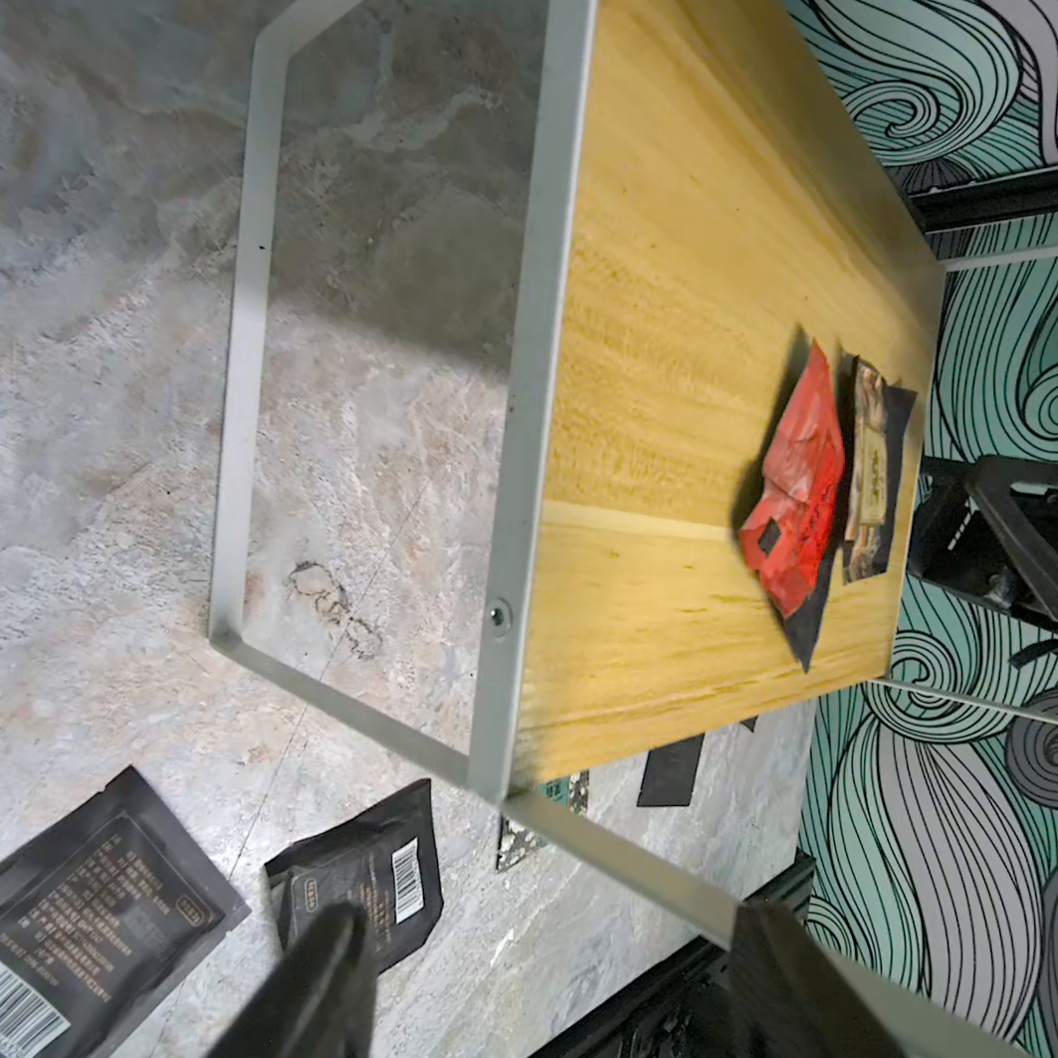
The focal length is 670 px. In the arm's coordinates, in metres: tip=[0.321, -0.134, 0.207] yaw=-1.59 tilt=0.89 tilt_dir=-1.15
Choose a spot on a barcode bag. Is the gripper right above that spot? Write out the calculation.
Barcode bag: pixel (52, 954)
Where the gripper would land: (114, 661)
Offset right in the picture ≈ -0.024 m
Offset up in the picture ≈ -0.088 m
Picture right, in the arm's axes = (cos(yaw), sin(yaw)) = (cos(-1.59), sin(-1.59)) = (-0.019, -1.000)
Picture up, in the arm's axes = (-sin(yaw), cos(yaw)) = (1.000, -0.019)
Move = offset right × picture right + offset up × picture up = -0.024 × (-0.019, -1.000) + (-0.088) × (1.000, -0.019) = (-0.088, 0.026) m
Goal = tip + move = (0.321, -0.134) + (-0.088, 0.026) = (0.233, -0.108) m
Distance to move = √((-0.088)² + 0.026²) = 0.092 m
Lined up (within 0.02 m)? 0.092 ≥ 0.02, so no
